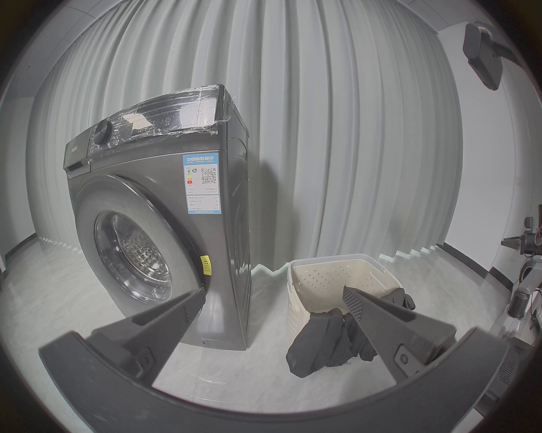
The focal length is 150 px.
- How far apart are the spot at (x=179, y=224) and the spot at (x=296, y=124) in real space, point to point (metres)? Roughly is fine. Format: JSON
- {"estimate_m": 0.79}
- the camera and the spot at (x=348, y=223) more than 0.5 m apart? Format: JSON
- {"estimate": true}
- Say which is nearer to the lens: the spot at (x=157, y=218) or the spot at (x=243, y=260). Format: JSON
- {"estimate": "spot at (x=157, y=218)"}
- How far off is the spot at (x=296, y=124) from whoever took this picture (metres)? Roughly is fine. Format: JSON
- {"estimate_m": 0.74}
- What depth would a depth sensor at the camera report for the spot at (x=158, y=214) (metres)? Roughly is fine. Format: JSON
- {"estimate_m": 0.23}
